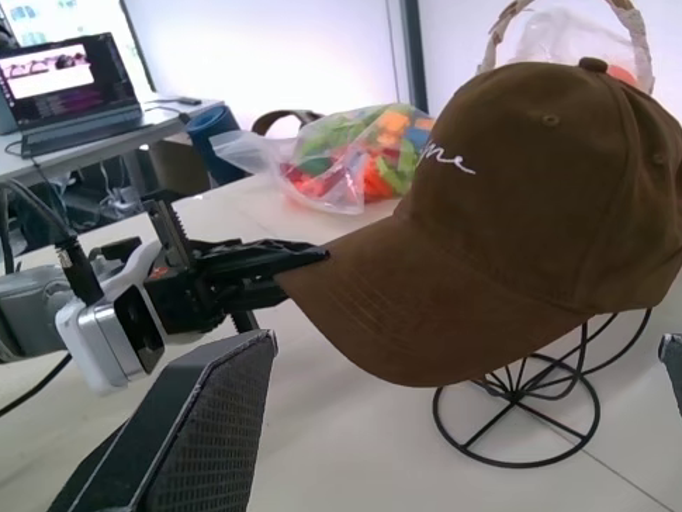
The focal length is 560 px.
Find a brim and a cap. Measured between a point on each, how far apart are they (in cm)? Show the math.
Brim: at (412, 315), depth ≈ 28.7 cm
Cap: at (543, 217), depth ≈ 28.3 cm
Difference across the image ≈ 8.3 cm
Depth difference = 28.7 - 28.3 = 0.4 cm
Distance = √(difference across the image² + depth difference²) = √(8.3² + 0.4²) = 8.3 cm
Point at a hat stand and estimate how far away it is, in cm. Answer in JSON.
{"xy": [519, 390], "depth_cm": 42.1}
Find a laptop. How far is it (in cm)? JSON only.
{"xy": [62, 93], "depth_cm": 154.9}
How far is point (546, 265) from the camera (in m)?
0.285
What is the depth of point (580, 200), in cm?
27.6
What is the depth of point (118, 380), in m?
0.301
